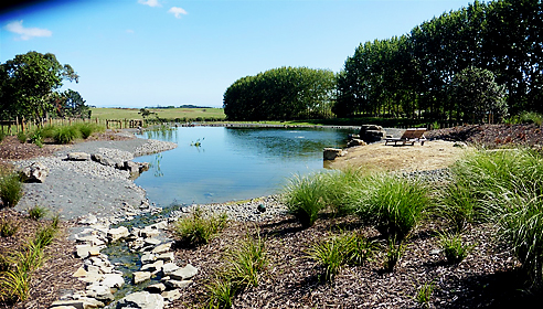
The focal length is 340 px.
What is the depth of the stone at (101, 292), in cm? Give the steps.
Edge pixels: (86, 287), (114, 297)
Physical size ≈ 38.1 cm
Size in pixels = √((114 - 86)² + (297 - 287)²) = 30 px
Depth = focal length · physical size / size in pixels = 340 · 38.1 / 30 = 431.8 cm
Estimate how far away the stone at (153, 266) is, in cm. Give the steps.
Edge pixels: (140, 269), (164, 264)
Physical size ≈ 37.3 cm
Size in pixels = √((164 - 140)² + (269 - 264)²) = 25 px
Depth = focal length · physical size / size in pixels = 340 · 37.3 / 25 = 507.3 cm
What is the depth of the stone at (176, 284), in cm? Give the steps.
Edge pixels: (164, 282), (191, 283)
Physical size ≈ 35.9 cm
Size in pixels = √((191 - 164)² + (283 - 282)²) = 27 px
Depth = focal length · physical size / size in pixels = 340 · 35.9 / 27 = 452.1 cm
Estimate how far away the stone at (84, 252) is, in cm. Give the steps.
Edge pixels: (75, 248), (92, 248)
Physical size ≈ 27.2 cm
Size in pixels = 92 - 75 = 17 px
Depth = focal length · physical size / size in pixels = 340 · 27.2 / 17 = 544.0 cm
